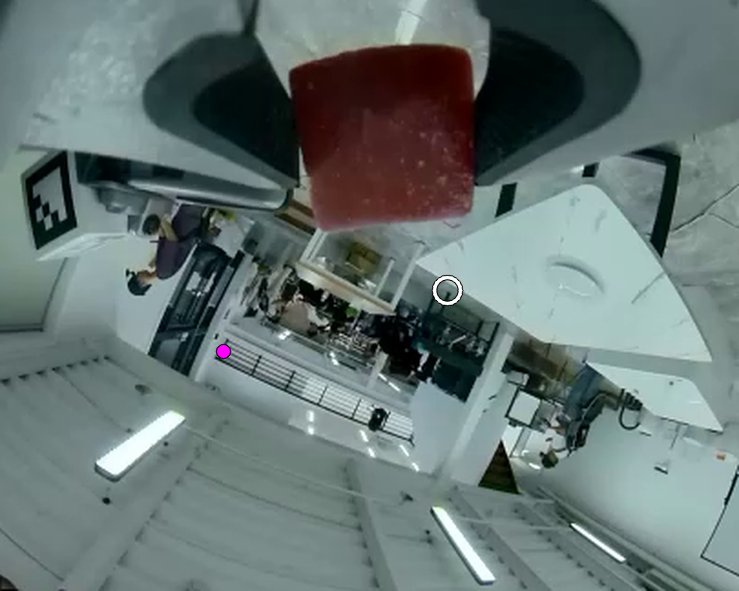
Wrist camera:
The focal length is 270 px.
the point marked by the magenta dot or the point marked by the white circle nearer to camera The point marked by the white circle.
